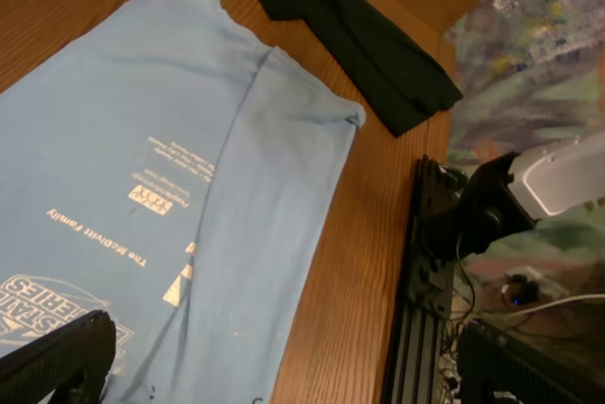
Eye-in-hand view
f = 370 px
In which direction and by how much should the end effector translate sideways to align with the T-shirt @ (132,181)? left by 6.3 inches
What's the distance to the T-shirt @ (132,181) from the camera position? 14.7 inches
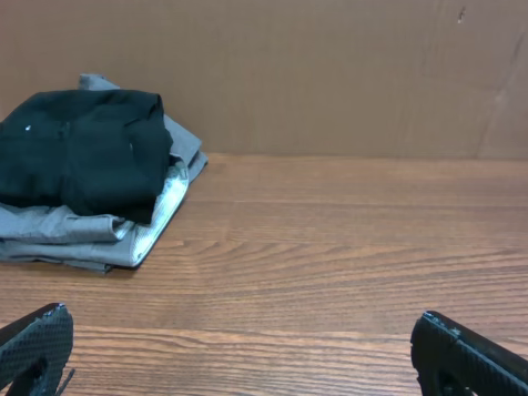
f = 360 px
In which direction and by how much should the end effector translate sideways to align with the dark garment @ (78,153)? left by 6.9 inches
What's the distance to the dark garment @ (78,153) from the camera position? 14.8 inches
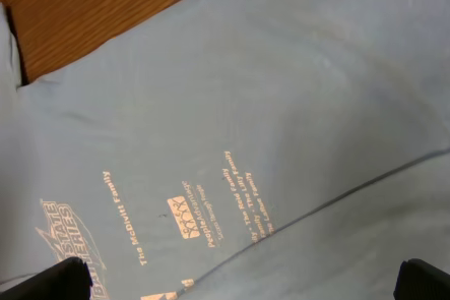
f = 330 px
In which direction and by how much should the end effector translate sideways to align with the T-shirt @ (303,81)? right by 1.8 inches
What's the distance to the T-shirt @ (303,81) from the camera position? 10.2 inches
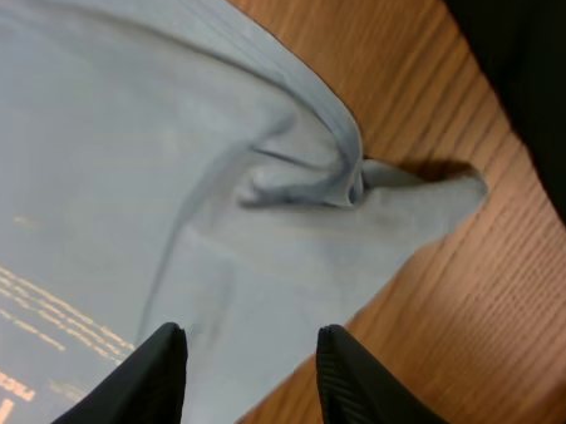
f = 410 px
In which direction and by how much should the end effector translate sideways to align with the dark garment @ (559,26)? right by 5.7 inches
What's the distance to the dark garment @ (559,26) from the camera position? 7.5 inches
